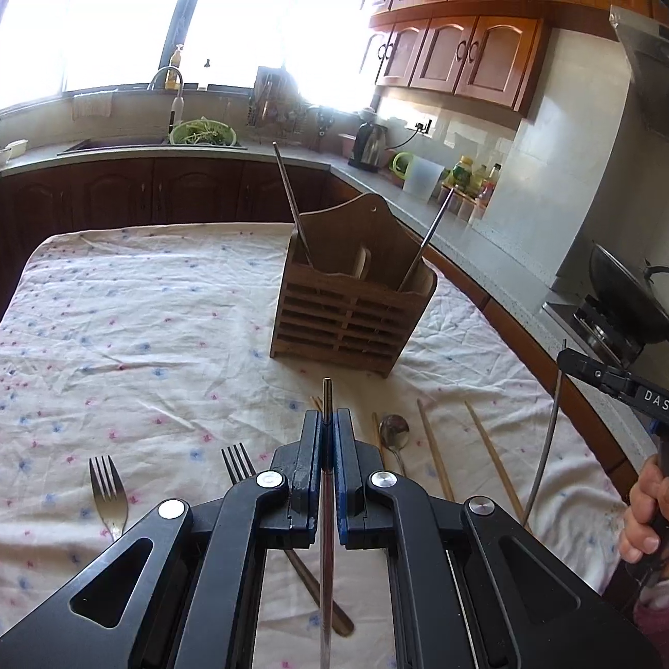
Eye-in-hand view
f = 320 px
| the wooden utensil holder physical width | 14.6 centimeters |
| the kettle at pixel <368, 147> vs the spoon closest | the spoon |
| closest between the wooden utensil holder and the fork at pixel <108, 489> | the fork |
